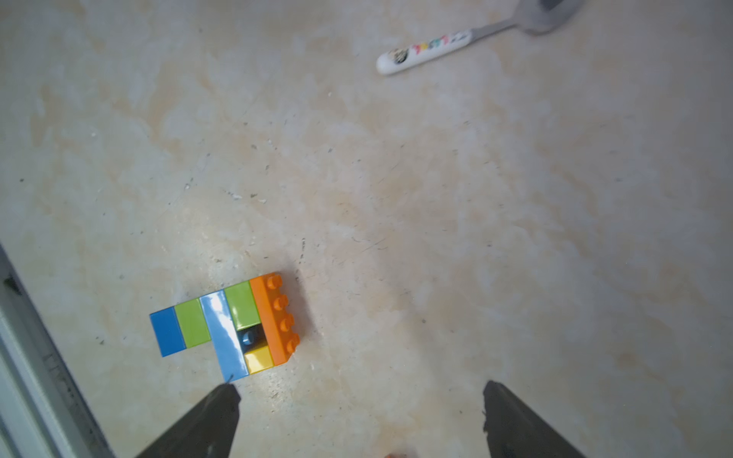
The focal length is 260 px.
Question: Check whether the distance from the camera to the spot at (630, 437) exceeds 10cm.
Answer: yes

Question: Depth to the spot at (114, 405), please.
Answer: about 22.0cm

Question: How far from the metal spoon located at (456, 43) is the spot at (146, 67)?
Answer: about 26.5cm

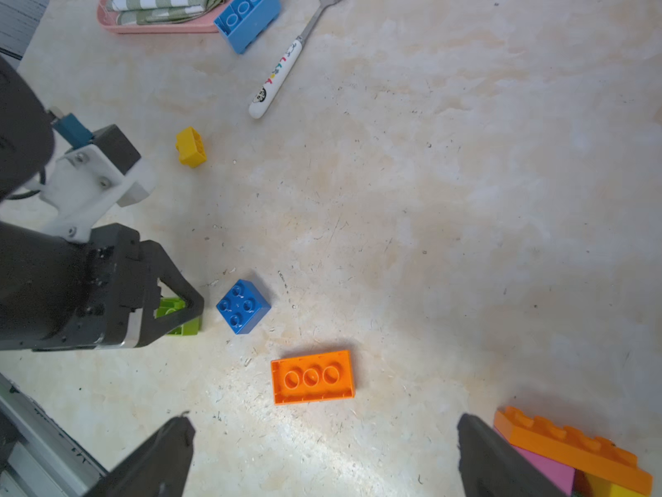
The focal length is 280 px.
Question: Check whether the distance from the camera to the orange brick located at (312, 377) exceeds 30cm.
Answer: no

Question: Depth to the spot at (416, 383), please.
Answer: about 19.9cm

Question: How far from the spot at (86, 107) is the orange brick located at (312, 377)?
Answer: about 41.7cm

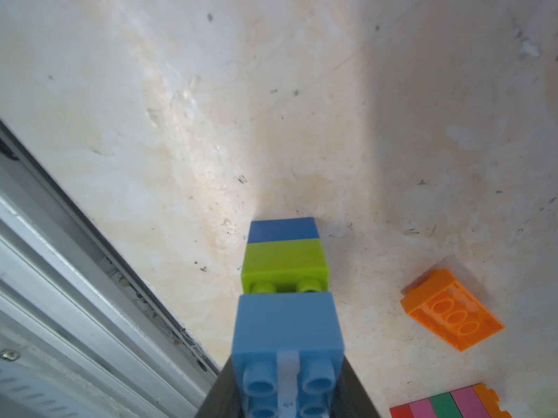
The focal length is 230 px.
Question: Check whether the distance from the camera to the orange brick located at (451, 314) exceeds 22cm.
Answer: no

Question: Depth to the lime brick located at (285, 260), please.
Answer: about 8.8cm

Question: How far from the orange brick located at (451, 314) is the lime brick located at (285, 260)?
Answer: about 11.9cm

